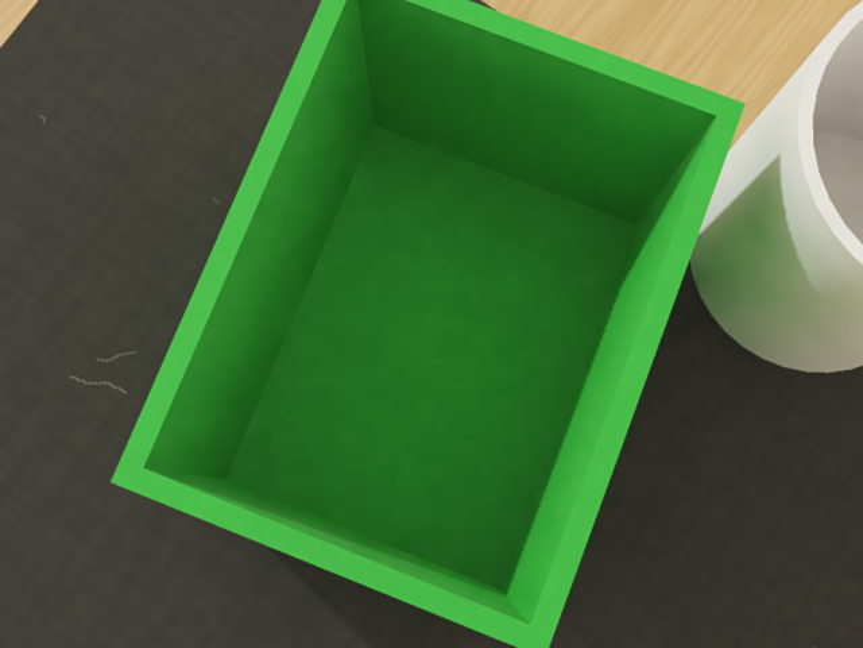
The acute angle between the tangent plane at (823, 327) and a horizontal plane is 90 deg.
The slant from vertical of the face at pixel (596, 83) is 0 deg.
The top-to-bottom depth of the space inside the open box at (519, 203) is 9 cm.
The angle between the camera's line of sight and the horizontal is 80 deg.
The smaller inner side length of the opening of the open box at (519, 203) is 8 cm.
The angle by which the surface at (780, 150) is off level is 90 deg.
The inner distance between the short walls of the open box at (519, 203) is 11 cm.
